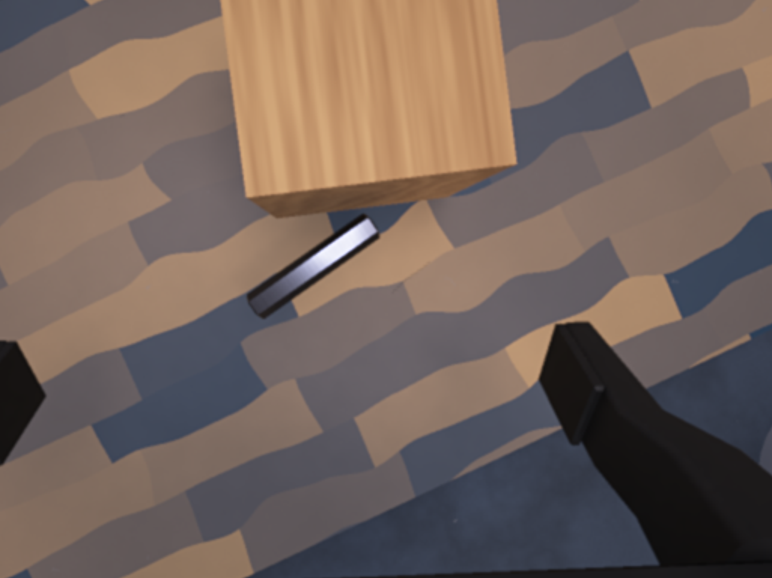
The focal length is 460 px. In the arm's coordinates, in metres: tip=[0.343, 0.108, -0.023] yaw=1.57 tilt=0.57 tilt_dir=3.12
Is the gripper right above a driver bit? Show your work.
Driver bit: pixel (313, 267)
Where the gripper would land: (303, 323)
Offset right in the picture ≈ 0.004 m
Offset up in the picture ≈ 0.018 m
Picture right, in the arm's axes = (cos(yaw), sin(yaw)) = (cos(1.57), sin(1.57)) = (0.001, 1.000)
Picture up, in the arm's axes = (-sin(yaw), cos(yaw)) = (-1.000, 0.001)
Move = offset right · picture right + offset up · picture up = 0.004 · (0.001, 1.000) + 0.018 · (-1.000, 0.001) = (-0.018, 0.004) m
Target = tip + move = (0.343, 0.108) + (-0.018, 0.004) = (0.325, 0.112) m
Length of the move = √((-0.018)² + 0.004²) = 0.018 m
Lined up (within 0.02 m)? 0.018 < 0.02, so yes
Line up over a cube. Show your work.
Cube: pixel (363, 53)
Where the gripper would land: (303, 323)
Offset right in the picture ≈ 0.017 m
Offset up in the picture ≈ 0.062 m
Picture right, in the arm's axes = (cos(yaw), sin(yaw)) = (cos(1.57), sin(1.57)) = (0.001, 1.000)
Picture up, in the arm's axes = (-sin(yaw), cos(yaw)) = (-1.000, 0.001)
Move = offset right · picture right + offset up · picture up = 0.017 · (0.001, 1.000) + 0.062 · (-1.000, 0.001) = (-0.062, 0.017) m
Target = tip + move = (0.343, 0.108) + (-0.062, 0.017) = (0.281, 0.125) m
Length of the move = √((-0.062)² + 0.017²) = 0.064 m
Already lined up (within 0.02 m)? 0.064 ≥ 0.02, so no
